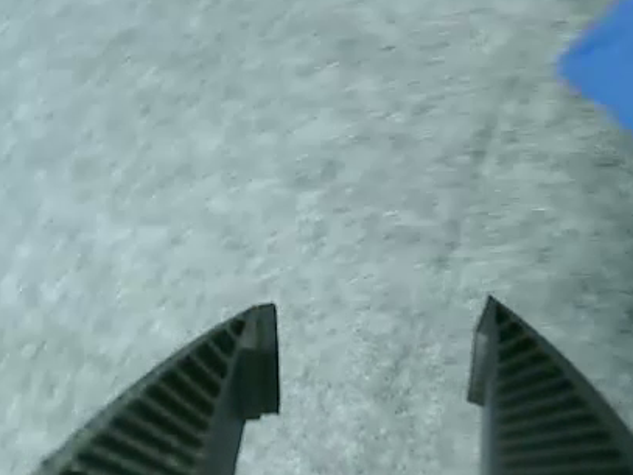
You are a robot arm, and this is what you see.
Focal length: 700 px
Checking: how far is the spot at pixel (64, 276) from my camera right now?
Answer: 308 mm
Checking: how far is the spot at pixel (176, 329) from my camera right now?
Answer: 290 mm
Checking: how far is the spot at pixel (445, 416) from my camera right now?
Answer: 256 mm
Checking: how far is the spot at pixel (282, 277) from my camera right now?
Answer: 281 mm
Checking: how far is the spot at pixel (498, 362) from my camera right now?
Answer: 113 mm
